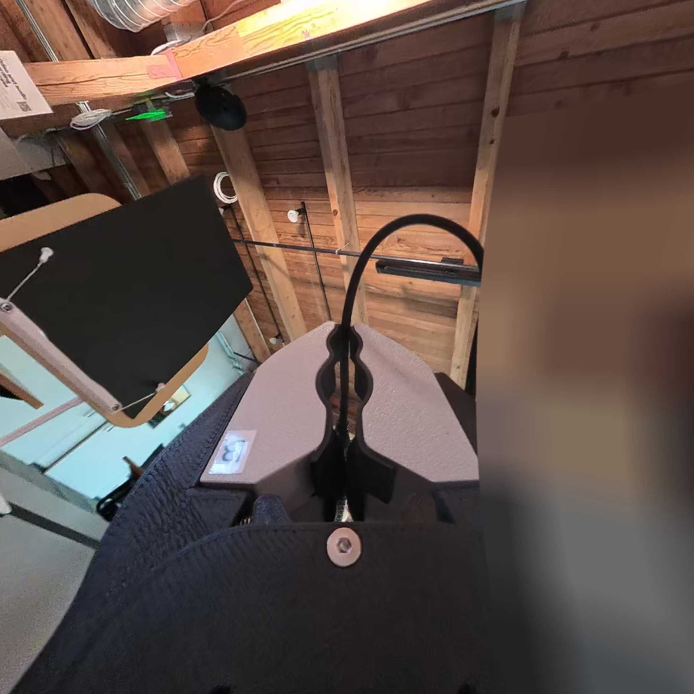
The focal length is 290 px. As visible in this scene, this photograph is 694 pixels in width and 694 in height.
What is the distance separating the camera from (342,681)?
37 millimetres

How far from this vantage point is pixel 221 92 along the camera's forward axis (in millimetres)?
2373

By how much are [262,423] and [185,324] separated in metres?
0.607

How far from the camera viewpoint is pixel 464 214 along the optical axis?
242.8cm

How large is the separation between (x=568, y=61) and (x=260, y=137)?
2557 millimetres

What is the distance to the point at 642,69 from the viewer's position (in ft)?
5.017

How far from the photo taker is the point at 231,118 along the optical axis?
2.454m

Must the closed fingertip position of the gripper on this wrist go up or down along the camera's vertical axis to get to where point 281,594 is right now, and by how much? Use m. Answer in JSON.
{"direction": "down", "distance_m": 0.047}

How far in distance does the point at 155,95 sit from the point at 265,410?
3818 millimetres

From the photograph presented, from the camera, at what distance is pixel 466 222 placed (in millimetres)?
2458

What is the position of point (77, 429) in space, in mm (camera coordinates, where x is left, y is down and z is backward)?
(3765, 1156, -4074)

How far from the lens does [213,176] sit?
12.063 ft

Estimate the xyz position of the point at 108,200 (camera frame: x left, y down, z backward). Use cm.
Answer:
(37.0, -22.8, -45.2)

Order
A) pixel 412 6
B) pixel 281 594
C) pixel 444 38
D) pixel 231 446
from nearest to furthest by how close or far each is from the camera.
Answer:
pixel 281 594 → pixel 231 446 → pixel 412 6 → pixel 444 38

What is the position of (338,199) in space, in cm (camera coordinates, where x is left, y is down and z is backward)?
(8.1, -134.3, -265.5)

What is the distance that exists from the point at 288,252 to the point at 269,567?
4058 millimetres

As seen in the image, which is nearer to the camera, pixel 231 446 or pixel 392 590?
pixel 392 590

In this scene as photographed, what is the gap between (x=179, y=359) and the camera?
1.913 feet

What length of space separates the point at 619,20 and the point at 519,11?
1.624 feet

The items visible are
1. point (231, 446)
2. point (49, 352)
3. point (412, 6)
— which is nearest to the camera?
point (231, 446)

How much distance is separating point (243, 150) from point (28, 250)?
11.150 feet

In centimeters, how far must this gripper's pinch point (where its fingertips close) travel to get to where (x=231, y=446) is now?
8.4

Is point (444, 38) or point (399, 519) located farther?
point (444, 38)

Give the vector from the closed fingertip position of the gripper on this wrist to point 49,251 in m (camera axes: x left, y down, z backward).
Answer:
(0.391, -0.116, -0.240)

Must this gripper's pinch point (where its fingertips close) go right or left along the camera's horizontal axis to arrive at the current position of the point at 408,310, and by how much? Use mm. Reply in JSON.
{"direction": "right", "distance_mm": 719}

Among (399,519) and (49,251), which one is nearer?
(399,519)

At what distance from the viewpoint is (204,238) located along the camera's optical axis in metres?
0.636
